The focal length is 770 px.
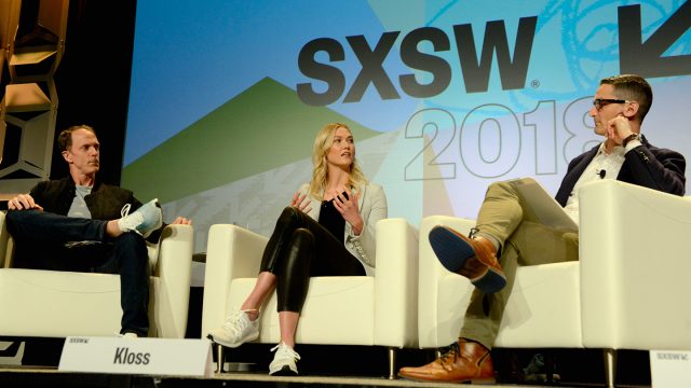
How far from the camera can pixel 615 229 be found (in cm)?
213

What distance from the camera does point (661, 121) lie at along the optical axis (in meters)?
3.38

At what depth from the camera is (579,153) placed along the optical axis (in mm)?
3500

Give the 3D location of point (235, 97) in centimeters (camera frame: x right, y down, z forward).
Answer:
(-58, -51, 409)

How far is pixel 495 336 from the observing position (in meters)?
2.34

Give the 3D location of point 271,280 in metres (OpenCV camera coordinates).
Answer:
(-0.26, 0.31, 2.76)

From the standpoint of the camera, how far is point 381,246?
273 cm

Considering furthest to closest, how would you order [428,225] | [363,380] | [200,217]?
[200,217], [428,225], [363,380]

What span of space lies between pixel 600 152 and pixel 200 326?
2.21 metres

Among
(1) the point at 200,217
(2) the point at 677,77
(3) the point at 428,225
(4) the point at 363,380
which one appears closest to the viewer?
(4) the point at 363,380

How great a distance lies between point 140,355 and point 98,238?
1.23 m

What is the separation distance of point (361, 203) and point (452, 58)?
3.13 ft

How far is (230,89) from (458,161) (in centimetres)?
130

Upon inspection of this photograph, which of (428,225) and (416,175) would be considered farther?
(416,175)

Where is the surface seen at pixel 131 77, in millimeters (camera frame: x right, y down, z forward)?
(-1200, -656, 4320)

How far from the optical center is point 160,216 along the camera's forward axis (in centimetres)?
293

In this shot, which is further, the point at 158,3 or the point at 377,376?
the point at 158,3

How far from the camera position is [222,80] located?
4148 millimetres

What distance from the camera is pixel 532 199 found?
239 cm

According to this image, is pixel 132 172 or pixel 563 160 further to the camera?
pixel 132 172

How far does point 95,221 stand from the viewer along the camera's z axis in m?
2.99

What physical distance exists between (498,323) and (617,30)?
182cm

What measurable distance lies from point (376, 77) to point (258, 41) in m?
0.71
